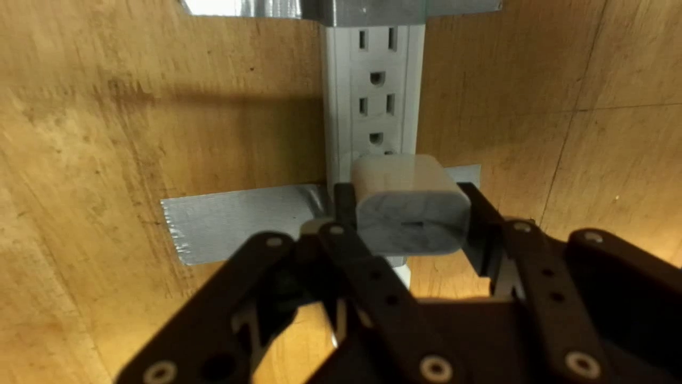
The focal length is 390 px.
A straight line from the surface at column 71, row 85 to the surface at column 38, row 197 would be 6.5 cm long.
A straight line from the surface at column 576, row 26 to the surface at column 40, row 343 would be 37.4 cm long.
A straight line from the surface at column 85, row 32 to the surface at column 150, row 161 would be 6.5 cm long.
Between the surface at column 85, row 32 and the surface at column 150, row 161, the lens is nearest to the surface at column 85, row 32.
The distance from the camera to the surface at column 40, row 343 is 25.0 cm.
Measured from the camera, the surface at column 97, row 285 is 23.6 cm away.
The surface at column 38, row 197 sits 20.4 cm from the camera.
